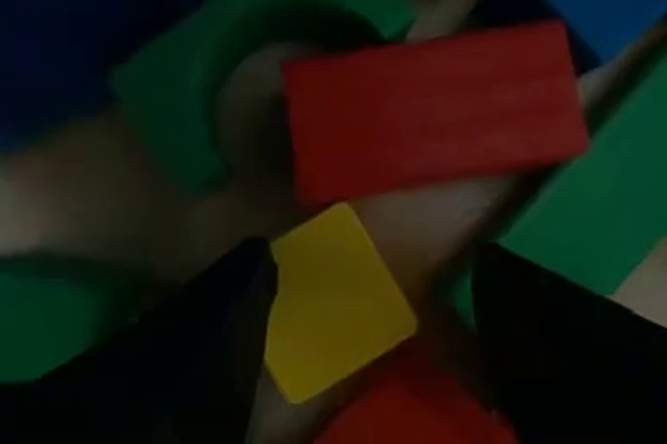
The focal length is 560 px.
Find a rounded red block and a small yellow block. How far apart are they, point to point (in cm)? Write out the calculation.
Rounded red block: at (405, 424), depth ~ 12.1 cm
Small yellow block: at (332, 299), depth ~ 10.1 cm
Offset in the image plane ~ 3.6 cm
Depth offset = 12.1 - 10.1 = 2.0 cm
Distance = sqrt(offset in the image plane**2 + depth offset**2) = sqrt(3.6**2 + 2.0**2) = 4.1 cm
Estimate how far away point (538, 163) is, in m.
0.104
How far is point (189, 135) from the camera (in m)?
0.103
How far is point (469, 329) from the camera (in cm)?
13.0
